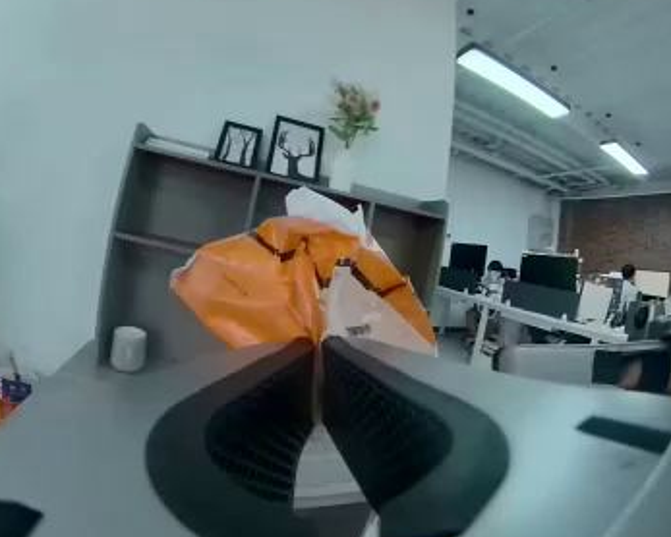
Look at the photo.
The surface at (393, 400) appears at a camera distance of 8.2 centimetres.
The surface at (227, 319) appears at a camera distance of 12.9 centimetres.
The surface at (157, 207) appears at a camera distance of 68.6 centimetres.
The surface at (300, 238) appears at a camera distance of 13.4 centimetres.
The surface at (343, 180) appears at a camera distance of 82.6 centimetres.
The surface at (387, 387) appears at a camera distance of 8.4 centimetres.
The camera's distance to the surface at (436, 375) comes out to 8.7 centimetres.
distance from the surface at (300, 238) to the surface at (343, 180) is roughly 73.5 centimetres
